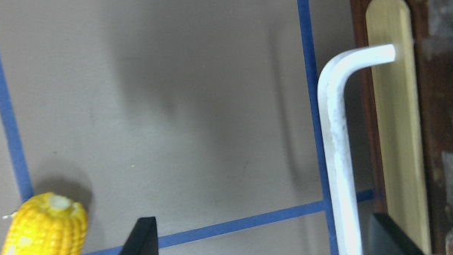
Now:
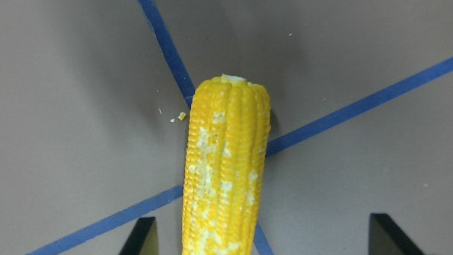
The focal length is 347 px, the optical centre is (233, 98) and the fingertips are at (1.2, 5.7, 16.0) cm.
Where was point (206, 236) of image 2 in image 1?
out of view
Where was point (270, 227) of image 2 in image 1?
out of view
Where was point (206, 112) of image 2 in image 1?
[19, 232]
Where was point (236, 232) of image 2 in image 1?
out of view
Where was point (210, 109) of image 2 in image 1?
[21, 232]
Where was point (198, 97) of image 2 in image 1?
[19, 213]
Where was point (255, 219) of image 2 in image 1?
out of view
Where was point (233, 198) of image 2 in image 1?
out of view
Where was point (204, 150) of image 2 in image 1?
out of view
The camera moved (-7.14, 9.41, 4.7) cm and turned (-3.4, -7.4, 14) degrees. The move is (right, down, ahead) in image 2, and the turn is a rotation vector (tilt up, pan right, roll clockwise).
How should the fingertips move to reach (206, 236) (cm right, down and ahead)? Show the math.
Same point in image 1: out of view, so can't triangulate
Depth by eye ≈ 20.6 cm
Right of the camera = (x − centre x) × depth ÷ focal length = (206 − 233) × 20.6 ÷ 347 = -1.6 cm
Down from the camera = (y − centre y) × depth ÷ focal length = (236 − 98) × 20.6 ÷ 347 = 8.2 cm
From the fingertips = (right, down, depth) − fingertips = (-1.6, 8.2, 20.6) − (1.2, 5.7, 16.0) = (-2.8, 2.5, 4.6) cm
Between the fingers? no
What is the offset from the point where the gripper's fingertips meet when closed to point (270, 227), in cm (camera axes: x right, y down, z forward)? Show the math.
Same point in image 1: out of view, so can't triangulate
Depth by eye ≈ 26.2 cm
Right of the camera = (x − centre x) × depth ÷ focal length = (270 − 233) × 26.2 ÷ 347 = 2.8 cm
Down from the camera = (y − centre y) × depth ÷ focal length = (227 − 98) × 26.2 ÷ 347 = 9.7 cm
From the fingertips = (right, down, depth) − fingertips = (2.8, 9.7, 26.2) − (1.2, 5.7, 16.0) = (1.6, 4.0, 10.2) cm
Between the fingers? no
